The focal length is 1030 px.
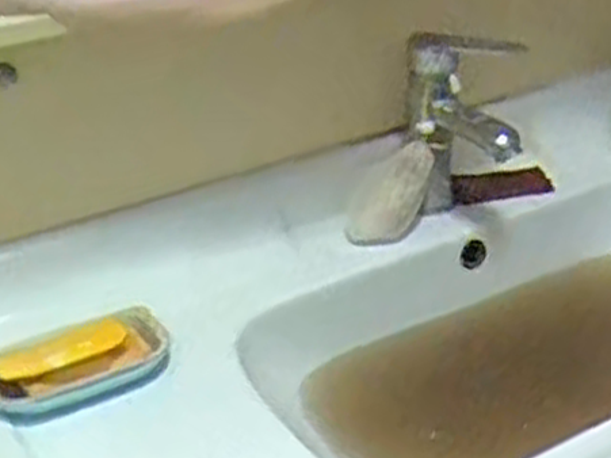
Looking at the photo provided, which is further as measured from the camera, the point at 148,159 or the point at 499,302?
the point at 499,302

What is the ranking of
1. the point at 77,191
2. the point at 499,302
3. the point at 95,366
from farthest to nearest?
1. the point at 499,302
2. the point at 77,191
3. the point at 95,366

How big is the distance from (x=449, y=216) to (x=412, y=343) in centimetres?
14.2

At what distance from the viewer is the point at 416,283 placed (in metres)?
1.021

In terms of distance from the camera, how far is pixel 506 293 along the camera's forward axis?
1.038 m

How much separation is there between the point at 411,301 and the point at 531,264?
0.425ft

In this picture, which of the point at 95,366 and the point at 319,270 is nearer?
the point at 95,366

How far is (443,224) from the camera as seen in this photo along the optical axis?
3.283 feet

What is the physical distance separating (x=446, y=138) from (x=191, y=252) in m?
0.258

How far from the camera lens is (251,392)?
82.1cm

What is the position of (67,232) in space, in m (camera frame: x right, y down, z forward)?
(-0.204, 0.004, 0.910)

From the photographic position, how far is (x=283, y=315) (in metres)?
0.994

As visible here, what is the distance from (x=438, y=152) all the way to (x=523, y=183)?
16.2 cm

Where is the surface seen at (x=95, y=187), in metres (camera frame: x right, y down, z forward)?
(-0.181, -0.035, 0.919)

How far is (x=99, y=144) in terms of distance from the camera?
34.92 inches

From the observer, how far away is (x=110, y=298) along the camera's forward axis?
34.79 inches

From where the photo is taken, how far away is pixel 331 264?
3.240 feet

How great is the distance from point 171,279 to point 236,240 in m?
0.084

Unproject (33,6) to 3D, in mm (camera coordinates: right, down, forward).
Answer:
(-188, -155, 747)

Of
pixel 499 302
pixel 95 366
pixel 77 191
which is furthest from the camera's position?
pixel 499 302

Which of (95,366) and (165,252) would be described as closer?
(95,366)

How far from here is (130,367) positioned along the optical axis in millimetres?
825

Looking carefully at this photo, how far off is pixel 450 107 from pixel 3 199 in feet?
1.332
